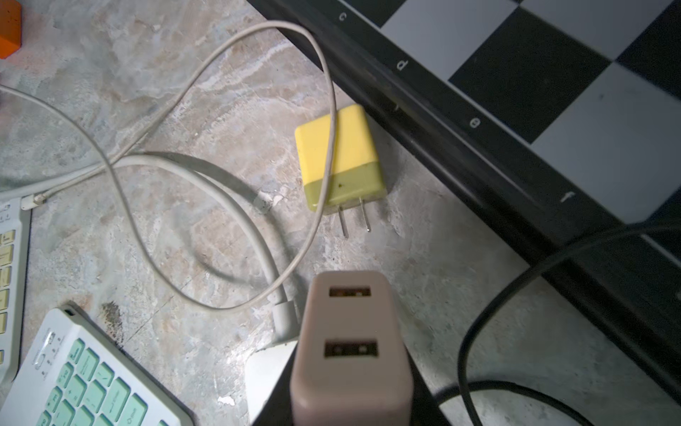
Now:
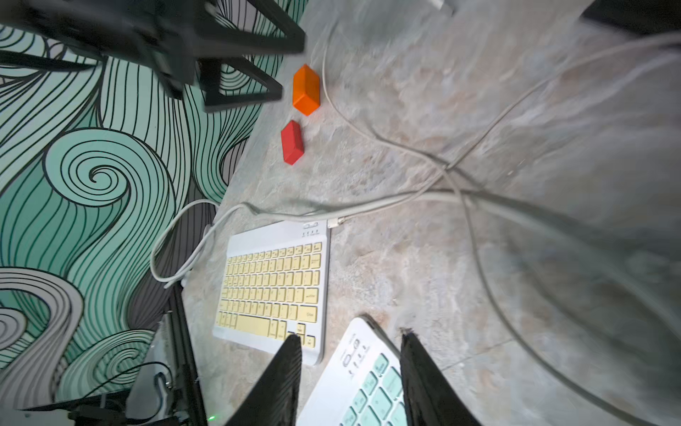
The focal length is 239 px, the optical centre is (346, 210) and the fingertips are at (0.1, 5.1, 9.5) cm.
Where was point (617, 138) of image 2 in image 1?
[257, 105]
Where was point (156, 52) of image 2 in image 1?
out of view
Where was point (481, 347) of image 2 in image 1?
[166, 298]
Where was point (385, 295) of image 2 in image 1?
[89, 275]
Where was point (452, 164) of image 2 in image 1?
[155, 126]
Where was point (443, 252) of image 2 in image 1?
[143, 216]
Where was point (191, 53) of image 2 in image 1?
out of view
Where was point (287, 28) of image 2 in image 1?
out of view
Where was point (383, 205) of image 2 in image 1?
[82, 174]
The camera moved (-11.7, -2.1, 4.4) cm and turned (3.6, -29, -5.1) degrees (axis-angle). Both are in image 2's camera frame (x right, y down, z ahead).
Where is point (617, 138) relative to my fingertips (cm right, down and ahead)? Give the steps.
Match in image 1: (257, 105)
Lens distortion: small
Without the rotation = (257, 105) rotated by (-3.6, 29, 5.1) degrees = (391, 125)
Disparity in x = 391 − 617 = -226 px
Pixels from centre = 391 − 346 = 45 px
Depth = (focal length × move right − pixels from centre × move ahead) ÷ disparity = (239 × (-11.7) − 45 × 4.4) ÷ (-226) = (-2796.3 − 198) ÷ (-226) = -2994.3 ÷ (-226) = 13.2 cm
Right of the camera ≈ 15.0 cm
Down from the camera ≈ -3.7 cm
Offset = (right, down, depth) − fingertips = (15.0, -3.7, 13.2) − (0.1, 5.1, 9.5) = (14.9, -8.8, 3.7) cm
If I closed now, would that point be between the fingertips? no
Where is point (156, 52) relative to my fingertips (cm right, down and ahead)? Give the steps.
Match in image 1: out of view, so can't triangulate
Depth by eye ≈ 15.8 cm
Right of the camera ≈ -12.6 cm
Down from the camera ≈ -9.8 cm
Offset = (right, down, depth) − fingertips = (-12.6, -9.8, 15.8) − (0.1, 5.1, 9.5) = (-12.7, -14.9, 6.3) cm
If I closed now, would that point be between the fingertips? no
